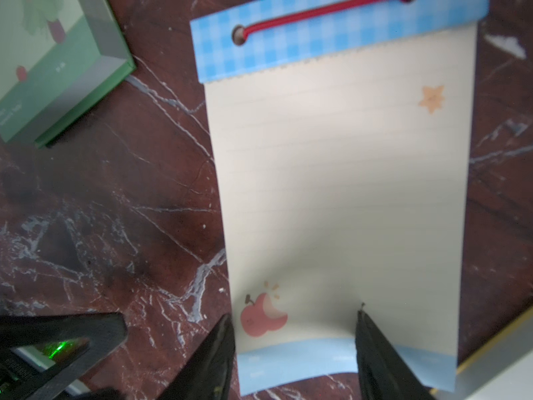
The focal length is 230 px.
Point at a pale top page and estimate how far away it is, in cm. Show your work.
Location: (341, 134)
Edges: (338, 337), (340, 53)
Size in the image = sqrt((340 - 338)^2 + (337 - 53)^2) = 284 px
True size: about 10.3 cm
Depth = focal length * true size / size in the image = 230 * 10.3 / 284 = 8.3 cm
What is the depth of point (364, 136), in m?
0.078
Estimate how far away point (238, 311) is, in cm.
10.7
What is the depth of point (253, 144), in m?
0.088
